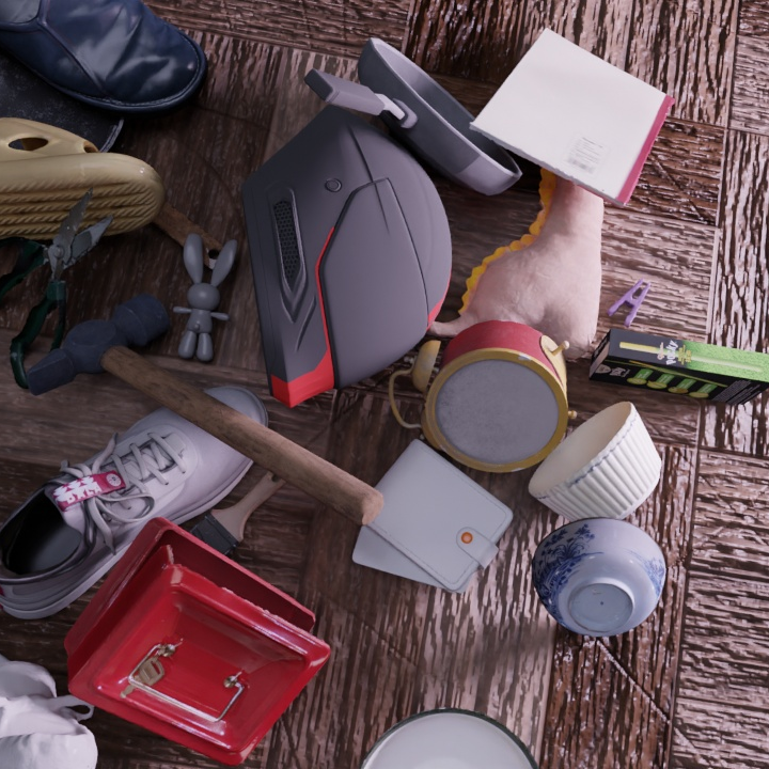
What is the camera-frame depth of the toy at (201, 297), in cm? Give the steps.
Edges: (199, 236), (181, 358)
True span parallel to the image plane ~ 10.9 cm
Apparent span = sqrt((199 - 181)**2 + (358 - 236)**2) = 123 px
Focal length ~ 980 px
Depth = focal length * true span / apparent span = 980 * 10.9 / 123 = 86.8 cm
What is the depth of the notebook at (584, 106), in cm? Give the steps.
Edges: (505, 79), (647, 156)
True span parallel to the image plane ~ 15.1 cm
Apparent span = sqrt((647 - 505)**2 + (156 - 79)**2) = 162 px
Depth = focal length * true span / apparent span = 980 * 15.1 / 162 = 91.3 cm
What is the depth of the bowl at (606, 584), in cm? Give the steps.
Edges: (532, 577), (665, 577)
True span parallel to the image plane ~ 10.9 cm
Apparent span = 665 - 532 = 133 px
Depth = focal length * true span / apparent span = 980 * 10.9 / 133 = 80.3 cm
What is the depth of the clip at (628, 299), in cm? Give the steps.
Edges: (649, 282), (624, 323)
True span parallel to the image plane ~ 4.5 cm
Apparent span = sqrt((649 - 624)**2 + (323 - 282)**2) = 48 px
Depth = focal length * true span / apparent span = 980 * 4.5 / 48 = 91.9 cm
